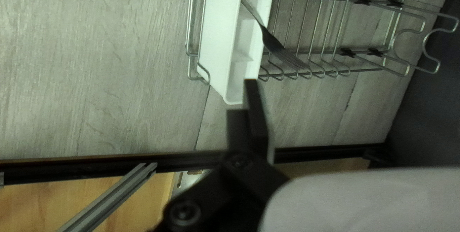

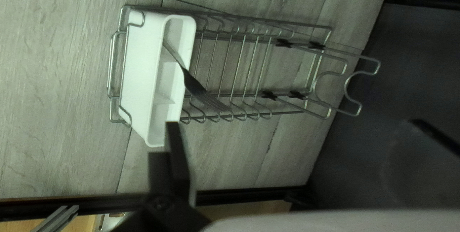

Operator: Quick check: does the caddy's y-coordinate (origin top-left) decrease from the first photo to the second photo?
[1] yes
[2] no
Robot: 2
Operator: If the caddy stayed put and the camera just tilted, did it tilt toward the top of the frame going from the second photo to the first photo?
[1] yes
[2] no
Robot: 2
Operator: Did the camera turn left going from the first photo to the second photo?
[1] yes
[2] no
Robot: 2
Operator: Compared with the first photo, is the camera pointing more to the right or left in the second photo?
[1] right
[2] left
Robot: 1
